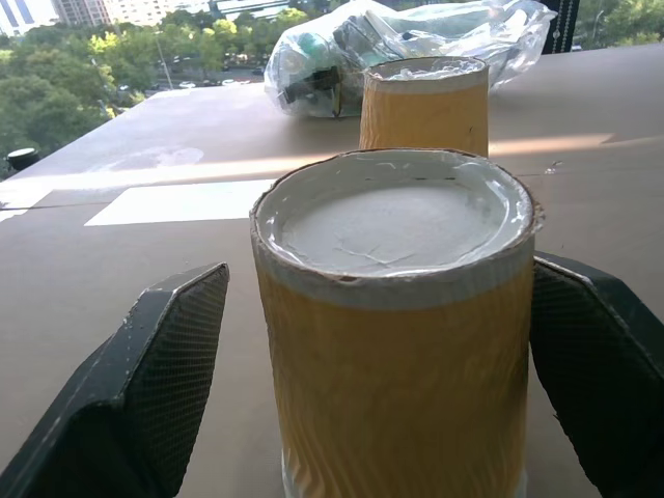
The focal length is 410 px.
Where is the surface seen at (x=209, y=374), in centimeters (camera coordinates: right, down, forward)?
(-2.6, 2.6, 8.5)

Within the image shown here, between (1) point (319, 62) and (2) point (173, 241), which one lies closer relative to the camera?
(2) point (173, 241)

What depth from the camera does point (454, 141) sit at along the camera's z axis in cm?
16.7

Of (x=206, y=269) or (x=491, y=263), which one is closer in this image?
(x=491, y=263)

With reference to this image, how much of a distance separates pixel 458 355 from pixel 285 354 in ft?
0.10

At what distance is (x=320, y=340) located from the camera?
0.07 metres

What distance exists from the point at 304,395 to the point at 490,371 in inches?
1.24

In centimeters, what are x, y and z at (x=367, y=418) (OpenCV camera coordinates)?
(0.5, 2.7, 6.6)

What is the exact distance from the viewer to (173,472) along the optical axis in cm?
6.7

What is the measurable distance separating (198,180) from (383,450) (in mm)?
307

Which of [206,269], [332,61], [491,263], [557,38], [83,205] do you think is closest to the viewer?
[491,263]

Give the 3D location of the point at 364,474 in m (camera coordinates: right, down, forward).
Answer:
(0.005, 0.039, 0.071)

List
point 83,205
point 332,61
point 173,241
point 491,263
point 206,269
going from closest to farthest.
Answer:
point 491,263 < point 206,269 < point 173,241 < point 83,205 < point 332,61

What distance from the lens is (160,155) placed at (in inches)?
15.65

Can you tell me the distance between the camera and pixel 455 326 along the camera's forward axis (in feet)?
0.20

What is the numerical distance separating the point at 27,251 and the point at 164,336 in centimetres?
26.5

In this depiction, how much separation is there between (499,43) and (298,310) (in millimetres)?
439

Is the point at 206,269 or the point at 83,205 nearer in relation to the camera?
the point at 206,269

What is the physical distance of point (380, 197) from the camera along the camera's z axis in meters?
0.09

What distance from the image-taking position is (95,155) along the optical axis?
16.35 inches

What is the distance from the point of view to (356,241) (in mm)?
74

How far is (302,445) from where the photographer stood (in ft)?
0.26
